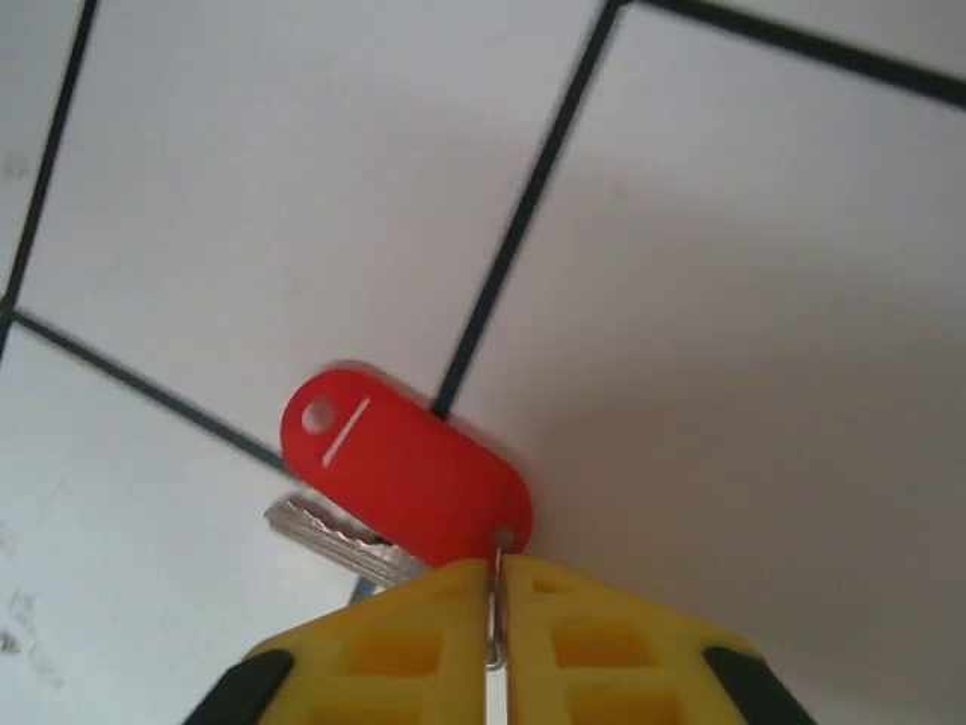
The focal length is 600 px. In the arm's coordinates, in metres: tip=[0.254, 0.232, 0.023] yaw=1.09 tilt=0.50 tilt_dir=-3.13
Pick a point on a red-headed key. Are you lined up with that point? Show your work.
Red-headed key: at (400, 468)
Going straight down, the gripper lands at: (514, 558)
Error right in the picture ≈ -0.019 m
Error up in the picture ≈ 0.017 m
Picture right, in the arm's axes = (cos(yaw), sin(yaw)) = (cos(1.09), sin(1.09)) = (0.462, 0.887)
Picture up, in the arm's axes = (-sin(yaw), cos(yaw)) = (-0.887, 0.462)
Move = error right × picture right + error up × picture up = -0.019 × (0.462, 0.887) + 0.017 × (-0.887, 0.462) = (-0.024, -0.009) m
Goal = tip + move = (0.254, 0.232) + (-0.024, -0.009) = (0.230, 0.223) m
Distance to move = √((-0.024)² + (-0.009)²) = 0.026 m
Lined up (within 0.02 m)? 0.026 ≥ 0.02, so no
